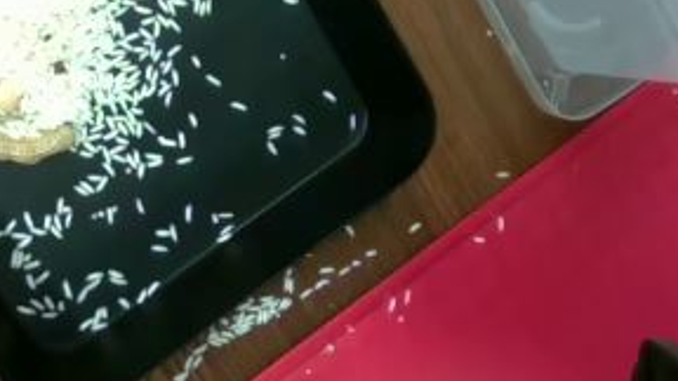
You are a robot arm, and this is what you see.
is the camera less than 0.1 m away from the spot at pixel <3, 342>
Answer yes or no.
no
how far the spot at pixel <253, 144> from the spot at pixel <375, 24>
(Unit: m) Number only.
0.070
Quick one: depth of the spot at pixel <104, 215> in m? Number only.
0.296
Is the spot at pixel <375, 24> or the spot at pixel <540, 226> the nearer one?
spot at pixel <375, 24>
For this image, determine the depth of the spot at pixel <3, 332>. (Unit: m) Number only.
0.284
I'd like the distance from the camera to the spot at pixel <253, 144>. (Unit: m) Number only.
0.316
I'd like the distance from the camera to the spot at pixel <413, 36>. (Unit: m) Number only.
0.341
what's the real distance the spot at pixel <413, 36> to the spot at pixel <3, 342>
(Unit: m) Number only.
0.211
